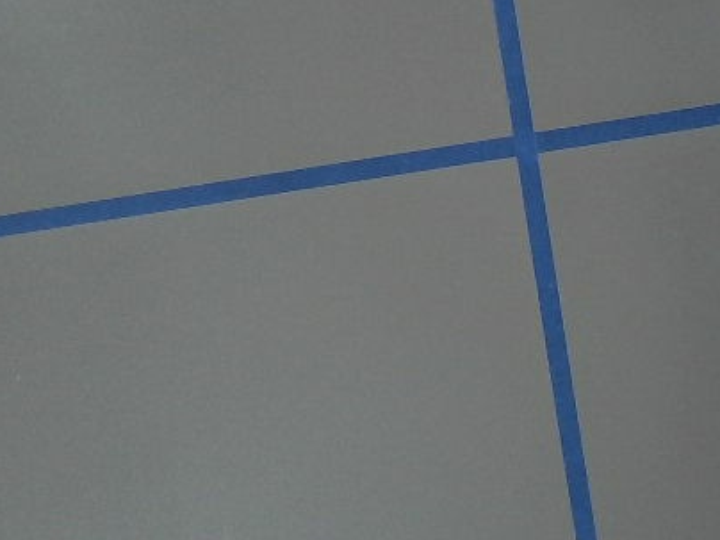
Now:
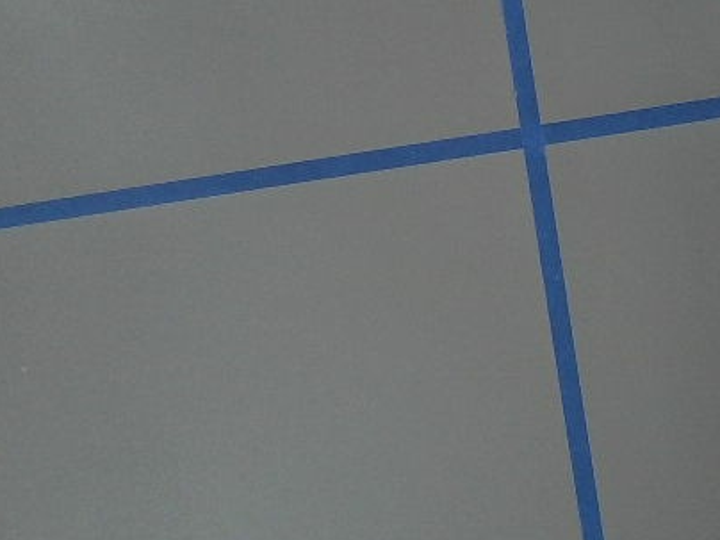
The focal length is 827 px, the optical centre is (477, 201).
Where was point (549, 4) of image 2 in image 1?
[542, 12]
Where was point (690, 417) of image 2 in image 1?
[684, 425]
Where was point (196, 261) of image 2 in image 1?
[190, 269]
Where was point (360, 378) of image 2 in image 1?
[354, 387]
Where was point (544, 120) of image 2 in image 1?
[537, 128]
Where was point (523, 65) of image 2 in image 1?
[516, 73]
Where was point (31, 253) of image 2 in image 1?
[24, 263]
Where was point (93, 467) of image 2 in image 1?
[87, 476]
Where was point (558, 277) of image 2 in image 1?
[552, 285]
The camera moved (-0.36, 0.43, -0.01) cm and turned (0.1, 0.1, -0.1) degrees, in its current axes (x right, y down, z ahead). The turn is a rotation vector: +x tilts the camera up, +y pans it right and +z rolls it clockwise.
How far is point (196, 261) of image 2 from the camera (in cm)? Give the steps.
In image 1: (190, 269)
Lens distortion: small
With the camera's turn undone = (190, 269) rotated by (-0.1, -0.1, 0.1) degrees = (188, 270)
Disparity in y = 270 - 261 = 9 px, too small to triangulate
Depth by eye: about 39.7 cm
